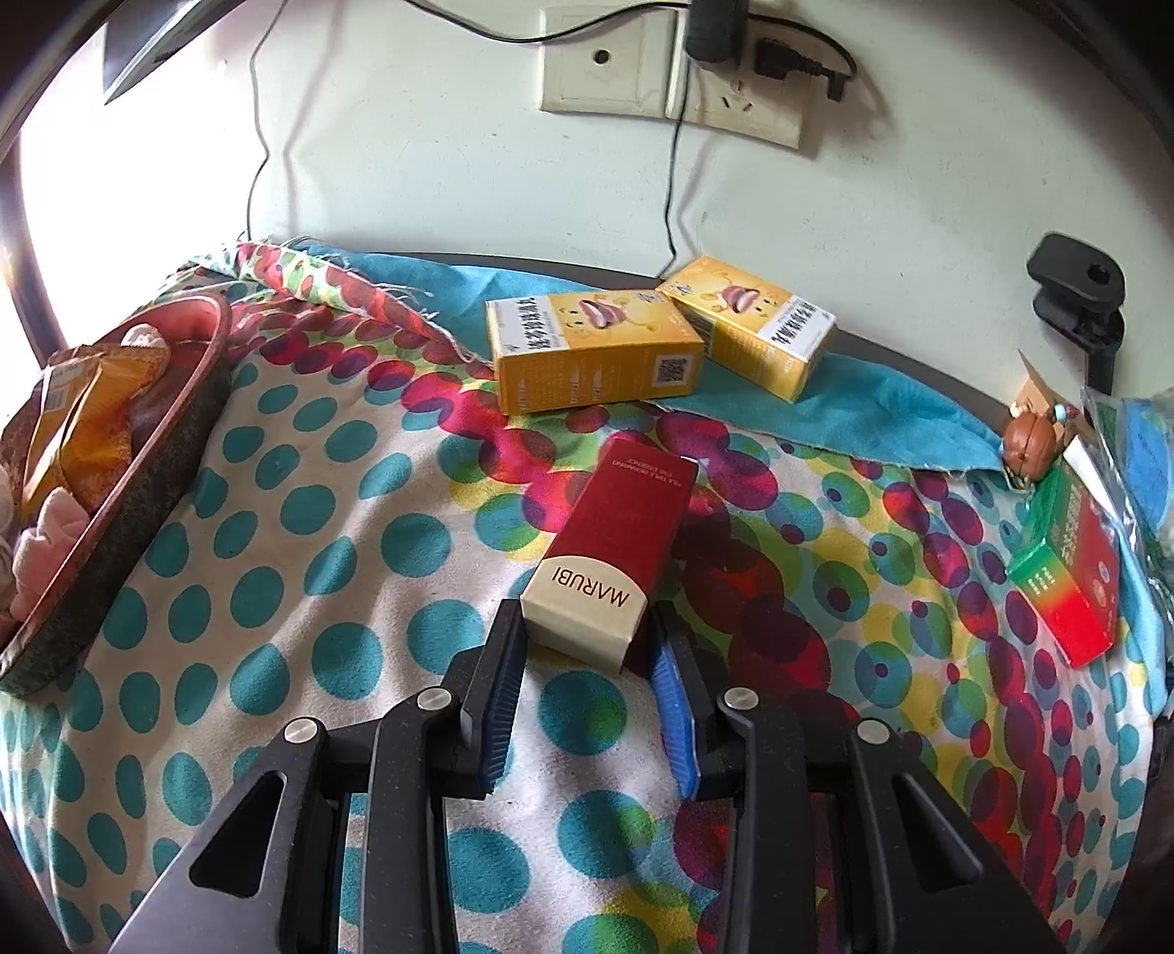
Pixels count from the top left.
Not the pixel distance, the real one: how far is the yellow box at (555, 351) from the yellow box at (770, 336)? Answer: Approximately 0.102m.
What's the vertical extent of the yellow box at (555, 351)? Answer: Approximately 0.032m.
